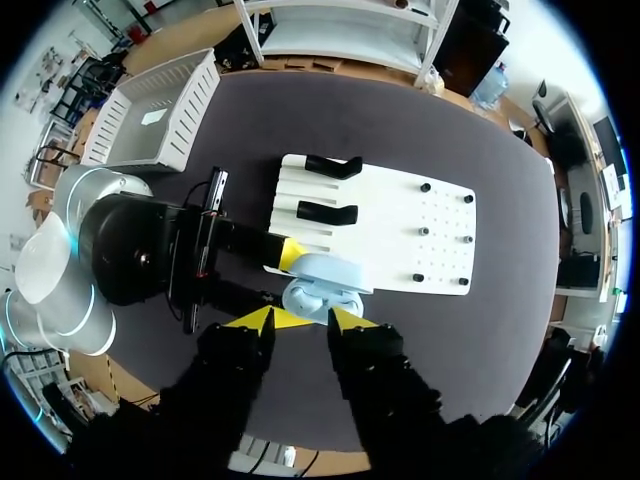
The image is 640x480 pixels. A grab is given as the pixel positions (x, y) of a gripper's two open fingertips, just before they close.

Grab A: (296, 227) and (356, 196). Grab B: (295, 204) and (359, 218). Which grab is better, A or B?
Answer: B

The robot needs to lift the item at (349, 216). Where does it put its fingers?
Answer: [[293, 207], [358, 226]]

